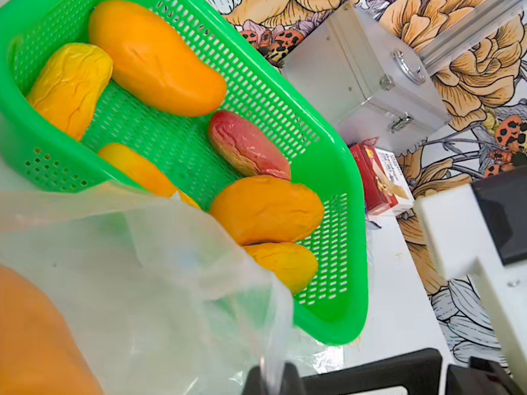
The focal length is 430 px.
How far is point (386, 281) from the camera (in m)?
0.663
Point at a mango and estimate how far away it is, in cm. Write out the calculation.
Pixel: (164, 75)
Opposite edges: (125, 89), (179, 35)
Span in pixels = sqrt((179 - 125)^2 + (89 - 35)^2) = 76 px
Real span ≈ 7.5 cm
Distance = focal length * real span / span in pixels = 430 * 7.5 / 76 = 42.4 cm
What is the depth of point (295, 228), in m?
0.462
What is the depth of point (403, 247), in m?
0.761
